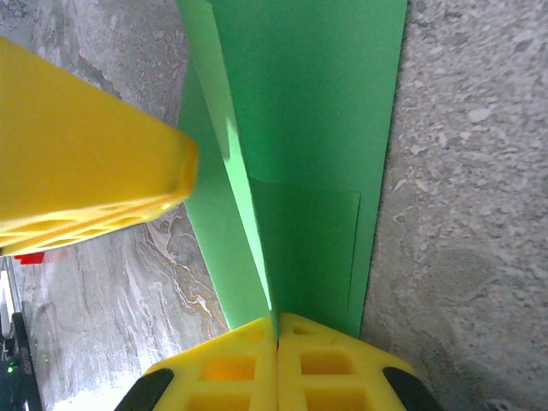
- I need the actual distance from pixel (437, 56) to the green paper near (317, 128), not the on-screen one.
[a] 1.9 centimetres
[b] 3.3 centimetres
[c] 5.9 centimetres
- [b] 3.3 centimetres
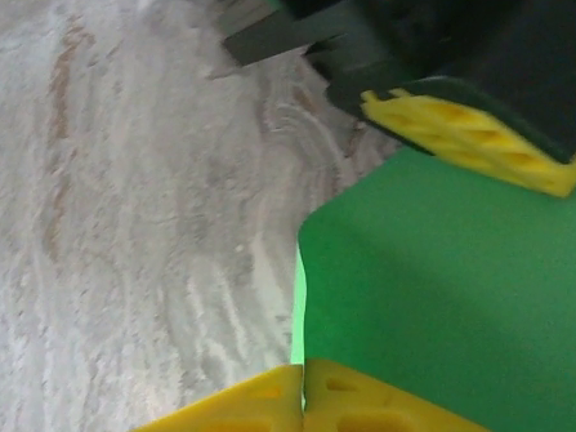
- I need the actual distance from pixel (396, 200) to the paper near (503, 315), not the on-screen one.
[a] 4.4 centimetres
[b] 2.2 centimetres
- [a] 4.4 centimetres
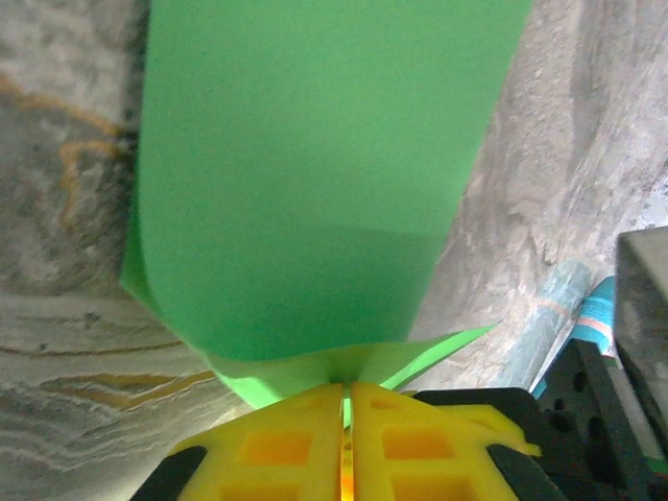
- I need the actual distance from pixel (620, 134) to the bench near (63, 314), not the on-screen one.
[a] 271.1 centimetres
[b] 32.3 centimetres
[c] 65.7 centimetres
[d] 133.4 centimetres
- [b] 32.3 centimetres
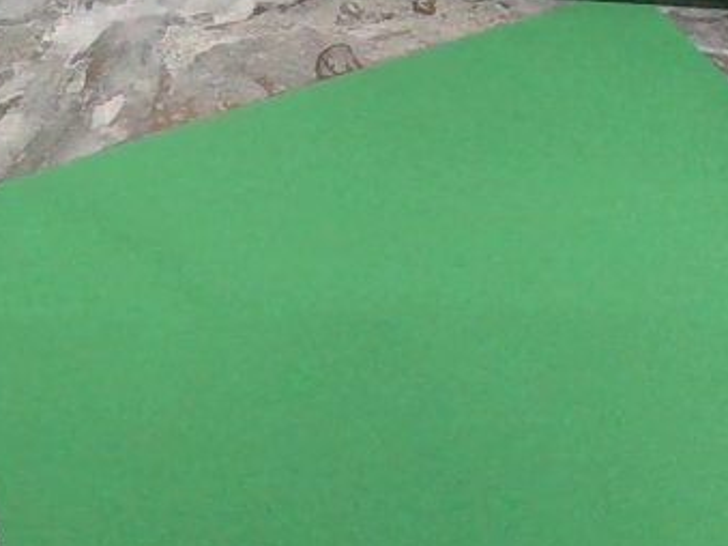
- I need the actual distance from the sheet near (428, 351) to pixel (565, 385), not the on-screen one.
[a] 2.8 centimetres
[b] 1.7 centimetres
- [a] 2.8 centimetres
